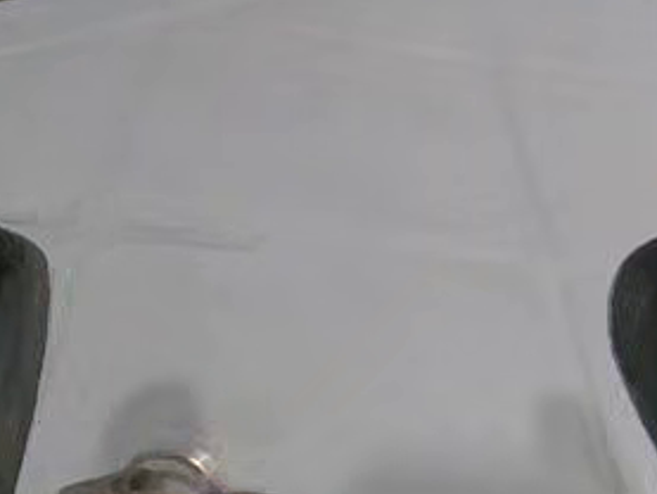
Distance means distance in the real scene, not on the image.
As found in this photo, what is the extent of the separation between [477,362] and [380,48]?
5.57 inches

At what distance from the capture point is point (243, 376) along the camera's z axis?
18.7 cm

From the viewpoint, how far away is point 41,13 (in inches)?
10.84

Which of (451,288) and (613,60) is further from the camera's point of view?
(613,60)

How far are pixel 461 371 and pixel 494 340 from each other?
0.050ft

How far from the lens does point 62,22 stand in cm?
27.4

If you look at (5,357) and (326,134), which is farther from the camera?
(326,134)

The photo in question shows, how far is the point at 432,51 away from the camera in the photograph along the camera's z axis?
1.073ft

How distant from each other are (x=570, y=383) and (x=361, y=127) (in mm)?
99

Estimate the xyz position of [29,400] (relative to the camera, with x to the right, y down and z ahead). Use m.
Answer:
(-0.031, 0.016, 0.098)

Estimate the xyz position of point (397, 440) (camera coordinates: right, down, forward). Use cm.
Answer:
(1.3, 3.6, 18.5)

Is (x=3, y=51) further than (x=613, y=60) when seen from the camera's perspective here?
No

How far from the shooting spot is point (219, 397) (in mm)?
181

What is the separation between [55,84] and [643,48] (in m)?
0.235

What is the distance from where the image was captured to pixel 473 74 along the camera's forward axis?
0.320 meters

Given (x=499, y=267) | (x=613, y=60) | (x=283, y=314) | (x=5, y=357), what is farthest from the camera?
(x=613, y=60)

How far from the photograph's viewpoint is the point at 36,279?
9.7cm

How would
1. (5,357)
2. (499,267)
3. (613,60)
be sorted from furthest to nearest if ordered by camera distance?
(613,60), (499,267), (5,357)

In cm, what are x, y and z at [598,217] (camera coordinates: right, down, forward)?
(7.3, -0.8, 26.9)

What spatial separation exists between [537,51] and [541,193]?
3.80 inches

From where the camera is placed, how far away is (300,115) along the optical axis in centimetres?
27.0

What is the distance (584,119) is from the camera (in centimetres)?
31.6
